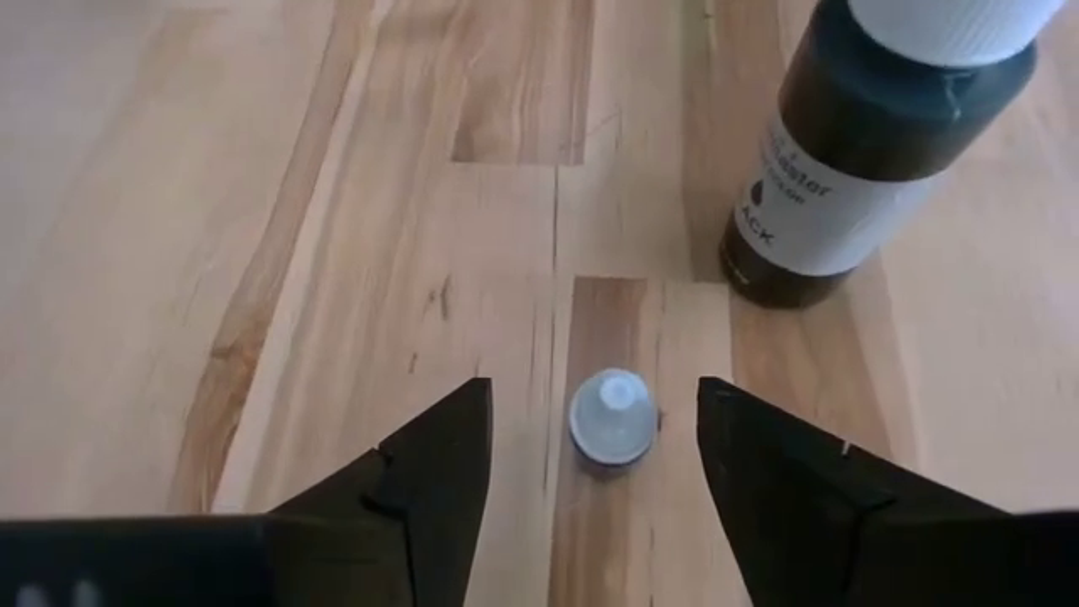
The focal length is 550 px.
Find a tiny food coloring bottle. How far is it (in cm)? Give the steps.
Pixel: (838, 161)
Edge pixels: (781, 93), (947, 168)
Span in pixels = sqrt((947 - 781)**2 + (168 - 93)**2) = 182 px
True span ~ 3.2 cm
Depth = focal length * true span / span in pixels = 550 * 3.2 / 182 = 9.7 cm
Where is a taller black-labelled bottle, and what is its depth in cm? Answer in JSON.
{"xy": [877, 137], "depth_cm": 9.1}
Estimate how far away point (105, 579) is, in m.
0.037
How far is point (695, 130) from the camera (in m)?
0.180
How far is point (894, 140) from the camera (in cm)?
9.1
